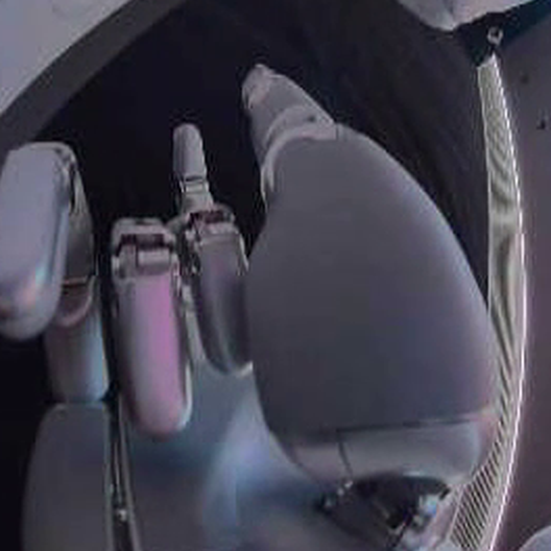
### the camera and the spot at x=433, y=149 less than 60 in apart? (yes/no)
yes

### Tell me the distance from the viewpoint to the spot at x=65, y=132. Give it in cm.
About 21.8 cm from the camera.

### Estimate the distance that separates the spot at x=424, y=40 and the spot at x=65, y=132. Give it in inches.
Estimated: 76.2 in.

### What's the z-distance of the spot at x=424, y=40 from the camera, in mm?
The spot at x=424, y=40 sits about 1356 mm away.

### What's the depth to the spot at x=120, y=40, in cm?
22.8 cm, roughly.

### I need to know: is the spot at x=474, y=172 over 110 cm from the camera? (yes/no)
yes

